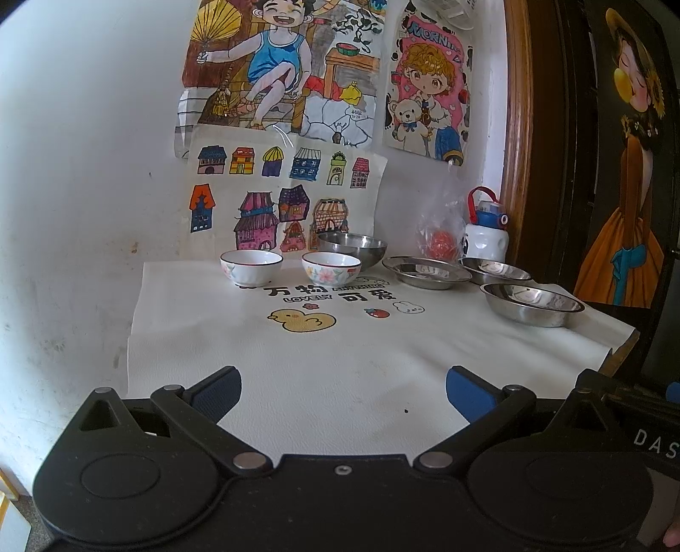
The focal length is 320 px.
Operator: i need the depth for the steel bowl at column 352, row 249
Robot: The range from the camera to the steel bowl at column 352, row 249 is 506 mm.
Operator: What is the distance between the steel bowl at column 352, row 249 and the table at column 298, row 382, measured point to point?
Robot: From the steel bowl at column 352, row 249 to the table at column 298, row 382 it is 310 mm.
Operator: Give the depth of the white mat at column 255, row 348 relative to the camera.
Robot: The distance between the lens and the white mat at column 255, row 348 is 271 mm.
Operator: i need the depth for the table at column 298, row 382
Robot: In this image, the depth of the table at column 298, row 382 is roughly 233 mm.
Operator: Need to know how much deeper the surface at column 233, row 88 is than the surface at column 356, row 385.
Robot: The depth of the surface at column 233, row 88 exceeds that of the surface at column 356, row 385 by 191 mm.
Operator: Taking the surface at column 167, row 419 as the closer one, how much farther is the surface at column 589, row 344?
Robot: Depth-wise, the surface at column 589, row 344 exceeds the surface at column 167, row 419 by 238 mm.
